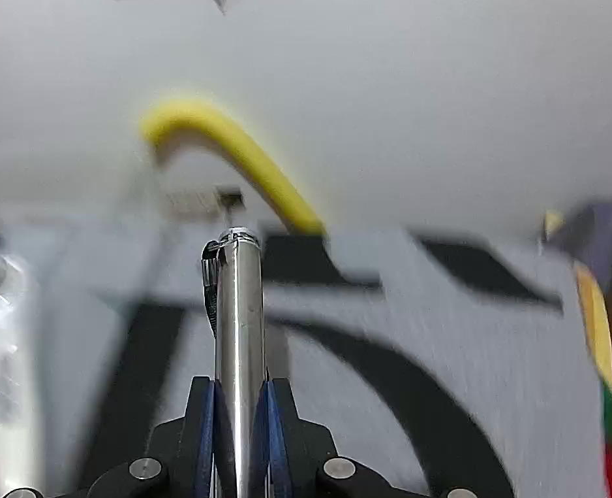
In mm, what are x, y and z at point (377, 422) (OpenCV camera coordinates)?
(36, 80, 176)

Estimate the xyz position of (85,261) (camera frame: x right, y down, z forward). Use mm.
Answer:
(-146, 6, 239)

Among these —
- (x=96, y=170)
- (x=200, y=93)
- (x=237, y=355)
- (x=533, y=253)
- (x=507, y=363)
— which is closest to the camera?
(x=237, y=355)

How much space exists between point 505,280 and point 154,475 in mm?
232

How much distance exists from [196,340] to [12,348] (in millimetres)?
103

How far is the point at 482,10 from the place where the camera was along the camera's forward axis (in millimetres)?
766

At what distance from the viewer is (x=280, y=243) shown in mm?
253

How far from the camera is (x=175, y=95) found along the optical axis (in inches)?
36.33

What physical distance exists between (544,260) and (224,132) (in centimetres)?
84.6

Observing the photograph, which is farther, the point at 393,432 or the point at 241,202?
the point at 241,202

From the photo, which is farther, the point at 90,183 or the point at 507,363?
the point at 90,183

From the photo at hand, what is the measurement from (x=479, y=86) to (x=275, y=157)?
22.31 inches

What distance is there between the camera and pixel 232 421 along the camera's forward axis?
0.346 ft

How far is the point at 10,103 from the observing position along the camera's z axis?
0.882 metres

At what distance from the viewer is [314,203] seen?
1.125 m

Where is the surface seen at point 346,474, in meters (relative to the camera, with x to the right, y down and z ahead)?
(0.010, 0.044, 0.071)

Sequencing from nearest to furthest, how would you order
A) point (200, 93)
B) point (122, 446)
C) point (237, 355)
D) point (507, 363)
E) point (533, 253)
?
point (237, 355) < point (122, 446) < point (507, 363) < point (533, 253) < point (200, 93)

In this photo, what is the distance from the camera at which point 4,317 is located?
168 millimetres

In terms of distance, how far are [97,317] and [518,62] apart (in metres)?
1.047

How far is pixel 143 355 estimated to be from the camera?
0.195 m

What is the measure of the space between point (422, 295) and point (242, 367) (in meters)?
0.139

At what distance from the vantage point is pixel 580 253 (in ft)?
3.054

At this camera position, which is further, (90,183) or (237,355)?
(90,183)
